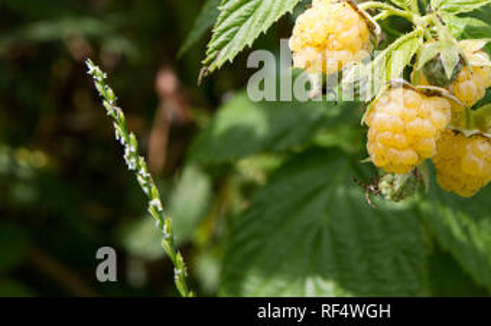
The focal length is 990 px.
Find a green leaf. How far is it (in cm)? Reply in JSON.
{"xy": [324, 237], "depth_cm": 31.4}
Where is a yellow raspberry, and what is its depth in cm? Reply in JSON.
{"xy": [405, 129], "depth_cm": 20.6}
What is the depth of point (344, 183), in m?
0.328
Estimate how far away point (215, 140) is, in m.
0.358
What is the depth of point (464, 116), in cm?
22.2
